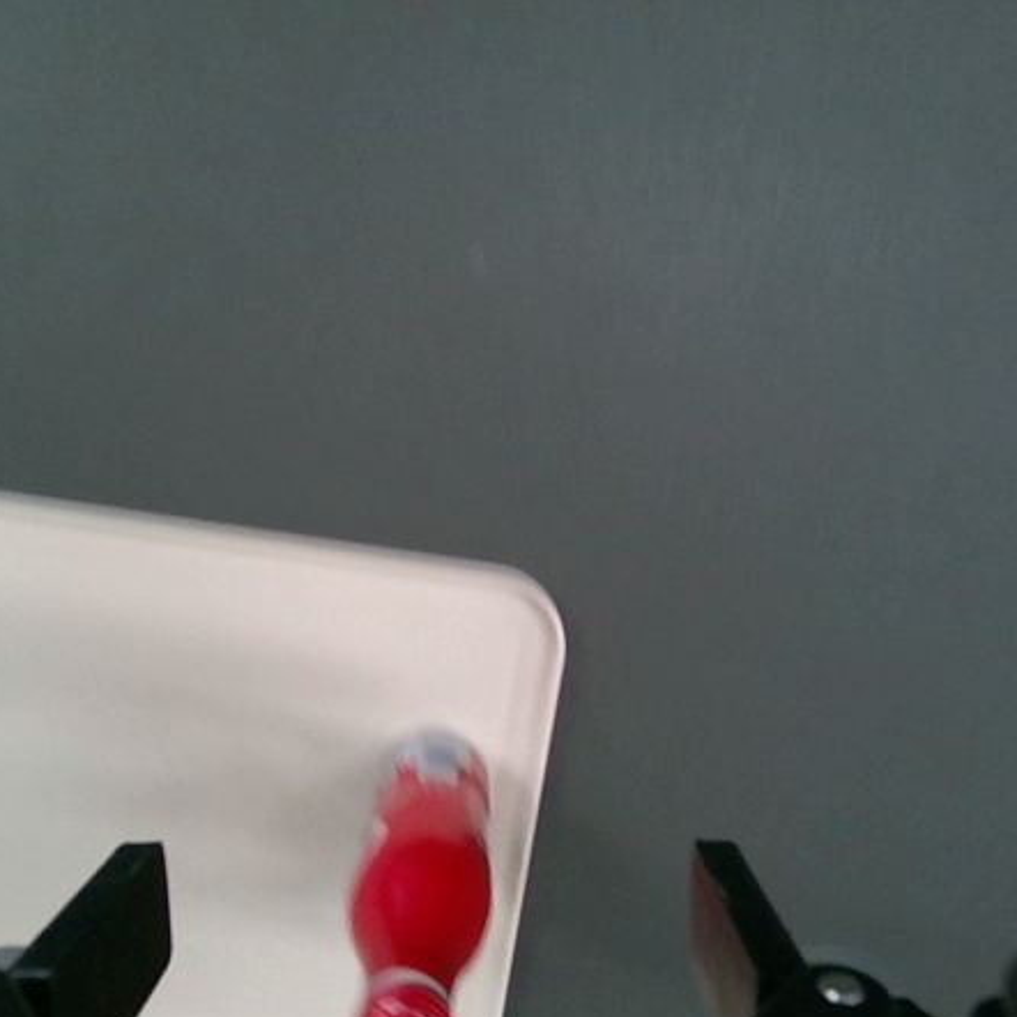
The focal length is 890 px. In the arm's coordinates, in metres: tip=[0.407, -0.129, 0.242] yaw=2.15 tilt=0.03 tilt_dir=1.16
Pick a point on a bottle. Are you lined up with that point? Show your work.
Bottle: pixel (422, 886)
Going straight down, the gripper lands at: (446, 587)
Offset right in the picture ≈ -0.008 m
Offset up in the picture ≈ -0.075 m
Picture right, in the arm's axes = (cos(yaw), sin(yaw)) = (cos(2.15), sin(2.15)) = (-0.547, 0.837)
Picture up, in the arm's axes = (-sin(yaw), cos(yaw)) = (-0.837, -0.547)
Move = offset right × picture right + offset up × picture up = -0.008 × (-0.547, 0.837) + (-0.075) × (-0.837, -0.547) = (0.067, 0.034) m
Goal = tip + move = (0.407, -0.129) + (0.067, 0.034) = (0.474, -0.095) m
Distance to move = √(0.067² + 0.034²) = 0.075 m
Lined up (within 0.02 m)? 0.075 ≥ 0.02, so no
